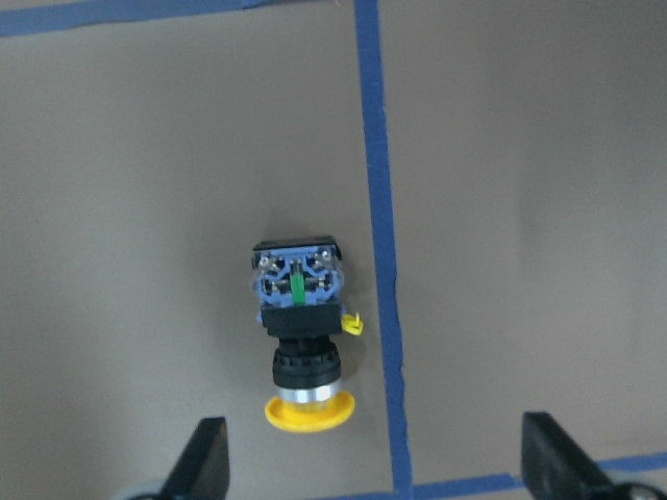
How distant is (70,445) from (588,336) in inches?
9.92

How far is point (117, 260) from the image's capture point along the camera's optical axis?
8.43 inches

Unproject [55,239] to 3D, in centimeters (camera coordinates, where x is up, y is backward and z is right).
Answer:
(0.6, -21.1, -12.2)

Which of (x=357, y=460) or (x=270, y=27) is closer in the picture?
(x=270, y=27)

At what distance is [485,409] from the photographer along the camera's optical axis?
0.235m

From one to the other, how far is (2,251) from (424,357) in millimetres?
195

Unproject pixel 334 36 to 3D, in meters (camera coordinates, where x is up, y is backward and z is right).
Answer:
(0.089, -0.201, 0.000)

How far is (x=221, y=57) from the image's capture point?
0.658ft

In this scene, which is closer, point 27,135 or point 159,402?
point 27,135

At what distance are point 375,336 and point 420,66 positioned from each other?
4.79 inches

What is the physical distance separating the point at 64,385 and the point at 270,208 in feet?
0.416

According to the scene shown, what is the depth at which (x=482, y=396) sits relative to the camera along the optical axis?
234mm

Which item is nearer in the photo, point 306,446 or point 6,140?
point 6,140

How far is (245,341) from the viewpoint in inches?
8.83

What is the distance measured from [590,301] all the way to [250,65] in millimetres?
187

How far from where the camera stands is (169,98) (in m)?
0.203

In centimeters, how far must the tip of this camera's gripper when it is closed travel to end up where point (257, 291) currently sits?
6.7

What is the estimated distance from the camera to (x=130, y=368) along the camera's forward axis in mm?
223

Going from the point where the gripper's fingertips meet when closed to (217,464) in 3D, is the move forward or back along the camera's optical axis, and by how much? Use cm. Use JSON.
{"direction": "back", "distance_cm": 2.7}

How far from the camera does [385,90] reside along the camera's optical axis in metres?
0.206

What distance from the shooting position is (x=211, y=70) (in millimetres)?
201

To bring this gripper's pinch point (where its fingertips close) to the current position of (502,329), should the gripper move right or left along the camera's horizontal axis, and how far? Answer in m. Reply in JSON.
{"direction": "right", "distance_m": 0.067}

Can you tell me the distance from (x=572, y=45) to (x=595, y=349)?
0.459ft

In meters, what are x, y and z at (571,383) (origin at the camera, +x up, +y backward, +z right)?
(-0.064, -0.235, 0.115)

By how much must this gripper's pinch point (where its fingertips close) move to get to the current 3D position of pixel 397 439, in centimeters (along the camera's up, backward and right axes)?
(-3.4, -7.6, 1.8)
